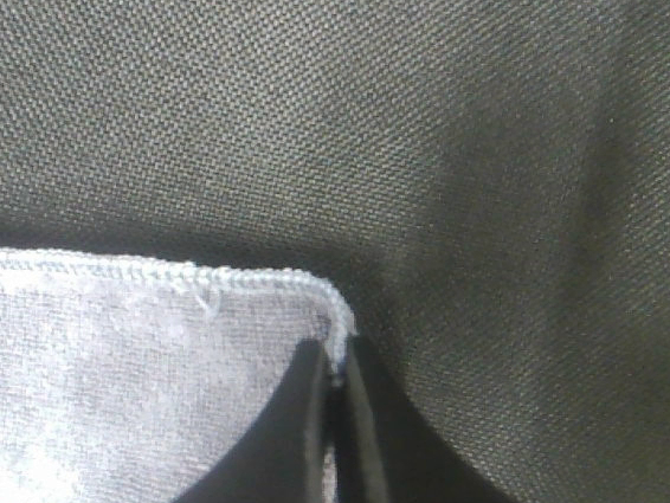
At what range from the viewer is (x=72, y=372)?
13.4 cm

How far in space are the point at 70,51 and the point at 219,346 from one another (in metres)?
0.072

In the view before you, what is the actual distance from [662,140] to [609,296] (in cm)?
3.7

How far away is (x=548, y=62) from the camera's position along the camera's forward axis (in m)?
0.132

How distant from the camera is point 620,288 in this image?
0.138 m

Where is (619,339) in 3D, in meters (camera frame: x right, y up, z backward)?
(0.066, -0.020, -0.139)

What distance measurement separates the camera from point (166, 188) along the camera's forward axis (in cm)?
13.1

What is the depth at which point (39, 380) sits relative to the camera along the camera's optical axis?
0.134 meters

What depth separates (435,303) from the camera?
0.135m

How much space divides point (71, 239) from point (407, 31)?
3.44 inches

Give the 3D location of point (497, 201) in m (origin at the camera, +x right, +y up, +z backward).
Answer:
(0.037, 0.011, -0.135)

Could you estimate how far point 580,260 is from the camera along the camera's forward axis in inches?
5.39

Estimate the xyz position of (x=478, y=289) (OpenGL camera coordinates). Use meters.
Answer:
(0.033, -0.009, -0.136)

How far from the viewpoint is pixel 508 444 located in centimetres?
13.8

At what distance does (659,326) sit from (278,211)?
92 mm

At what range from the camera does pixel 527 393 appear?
13.8cm

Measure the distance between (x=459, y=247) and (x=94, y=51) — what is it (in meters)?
0.091
